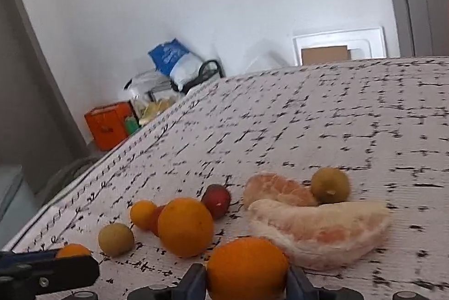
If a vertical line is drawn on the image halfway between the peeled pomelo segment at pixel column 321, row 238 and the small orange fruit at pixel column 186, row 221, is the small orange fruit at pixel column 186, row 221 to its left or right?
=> left
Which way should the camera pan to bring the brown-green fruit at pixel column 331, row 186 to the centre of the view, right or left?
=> right
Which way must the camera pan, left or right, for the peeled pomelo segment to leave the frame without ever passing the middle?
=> left
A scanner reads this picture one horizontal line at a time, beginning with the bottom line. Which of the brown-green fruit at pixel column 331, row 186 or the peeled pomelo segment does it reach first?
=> the peeled pomelo segment
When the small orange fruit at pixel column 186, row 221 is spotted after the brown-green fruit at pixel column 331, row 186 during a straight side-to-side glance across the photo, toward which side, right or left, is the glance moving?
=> left
